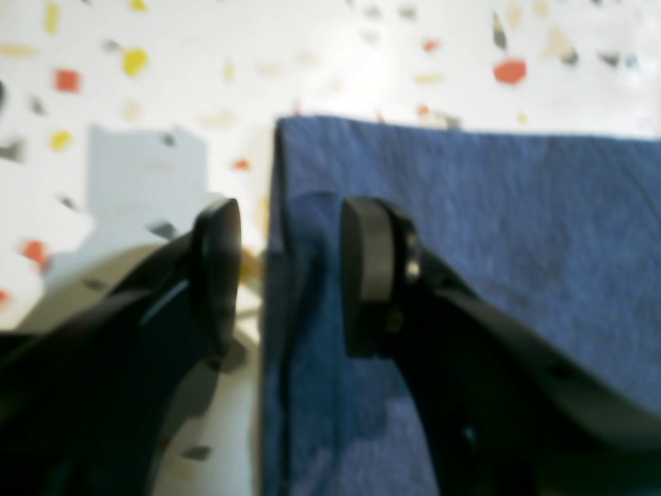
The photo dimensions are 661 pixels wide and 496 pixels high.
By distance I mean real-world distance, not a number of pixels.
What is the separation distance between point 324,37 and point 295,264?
0.09 meters

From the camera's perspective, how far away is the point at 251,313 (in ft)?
0.42

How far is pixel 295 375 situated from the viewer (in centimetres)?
12.7

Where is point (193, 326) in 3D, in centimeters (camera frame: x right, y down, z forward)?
(-3.4, 1.9, 8.9)

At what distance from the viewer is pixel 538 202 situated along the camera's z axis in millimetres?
151

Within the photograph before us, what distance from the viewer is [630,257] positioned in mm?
152

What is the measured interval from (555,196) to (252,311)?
0.12 metres

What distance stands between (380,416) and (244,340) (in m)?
0.05

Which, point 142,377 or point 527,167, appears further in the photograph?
point 527,167

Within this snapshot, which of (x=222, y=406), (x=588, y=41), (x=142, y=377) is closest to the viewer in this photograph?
(x=142, y=377)

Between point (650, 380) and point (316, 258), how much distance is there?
0.13m

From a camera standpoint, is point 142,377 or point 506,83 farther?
point 506,83

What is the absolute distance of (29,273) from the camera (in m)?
0.12

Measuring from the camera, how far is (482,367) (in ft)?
0.22

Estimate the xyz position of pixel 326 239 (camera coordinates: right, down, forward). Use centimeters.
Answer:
(-0.2, -0.3, 13.6)

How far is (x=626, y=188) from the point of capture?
15.7 centimetres

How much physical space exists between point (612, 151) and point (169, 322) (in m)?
0.18

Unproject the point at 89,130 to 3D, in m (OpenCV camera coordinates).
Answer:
(-0.089, -0.043, 0.130)

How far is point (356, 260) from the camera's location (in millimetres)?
95

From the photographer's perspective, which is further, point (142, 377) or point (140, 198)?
point (140, 198)

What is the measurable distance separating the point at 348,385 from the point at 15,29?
18.2cm

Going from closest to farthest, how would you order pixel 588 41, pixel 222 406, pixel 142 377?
pixel 142 377 < pixel 222 406 < pixel 588 41

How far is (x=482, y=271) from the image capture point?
0.14m
